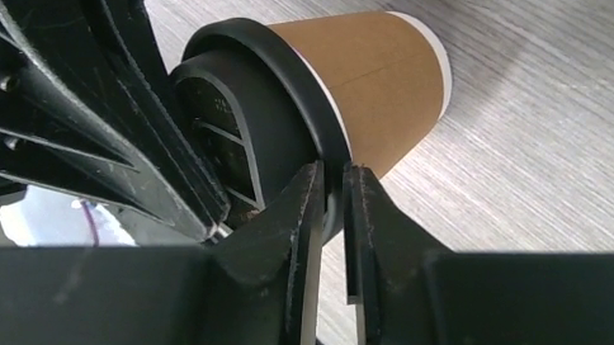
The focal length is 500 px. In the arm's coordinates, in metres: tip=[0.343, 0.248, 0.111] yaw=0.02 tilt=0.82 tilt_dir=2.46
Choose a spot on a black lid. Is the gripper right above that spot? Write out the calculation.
Black lid: at (260, 118)
Spot straight below the gripper: (377, 152)
Offset right in the image ≈ -0.019 m
Offset up in the image ≈ 0.018 m
Image right, in the arm's axes = (cos(yaw), sin(yaw)) = (cos(0.02), sin(0.02)) = (1.000, 0.020)
Image up, in the arm's axes = (-sin(yaw), cos(yaw)) = (-0.020, 1.000)
Move = offset right × image right + offset up × image up = -0.019 × (1.000, 0.020) + 0.018 × (-0.020, 1.000) = (-0.019, 0.018) m
Goal = tip + move = (0.343, 0.248) + (-0.019, 0.018) = (0.324, 0.266) m
Distance to move = √((-0.019)² + 0.018²) = 0.026 m
Lined up (within 0.02 m)? 0.026 ≥ 0.02, so no
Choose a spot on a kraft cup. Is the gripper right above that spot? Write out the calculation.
Kraft cup: at (374, 85)
Spot straight below the gripper: (377, 152)
Offset right in the image ≈ -0.012 m
Offset up in the image ≈ 0.018 m
Image right, in the arm's axes = (cos(yaw), sin(yaw)) = (cos(0.02), sin(0.02)) = (1.000, 0.020)
Image up, in the arm's axes = (-sin(yaw), cos(yaw)) = (-0.020, 1.000)
Move = offset right × image right + offset up × image up = -0.012 × (1.000, 0.020) + 0.018 × (-0.020, 1.000) = (-0.012, 0.018) m
Goal = tip + move = (0.343, 0.248) + (-0.012, 0.018) = (0.331, 0.266) m
Distance to move = √((-0.012)² + 0.018²) = 0.022 m
Lined up (within 0.02 m)? 0.022 ≥ 0.02, so no
